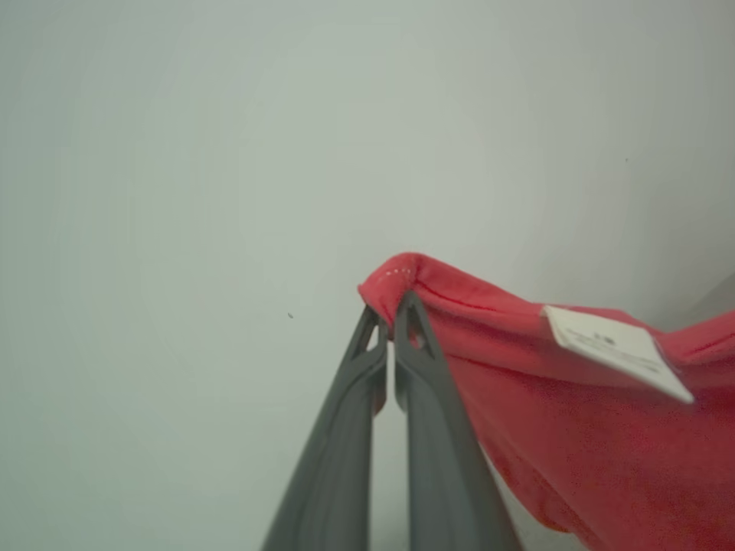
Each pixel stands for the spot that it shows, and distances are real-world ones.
spatial distance the spot at pixel (325, 256) to the spot at pixel (63, 322): 28.8 centimetres
the spot at pixel (521, 92) to the spot at pixel (522, 237) straight line: 21.5 centimetres
range to the spot at pixel (63, 322): 39.1 centimetres
Distance (the spot at pixel (635, 39), the spot at pixel (513, 248)): 47.3 centimetres
the spot at pixel (521, 92) depth: 54.4 centimetres
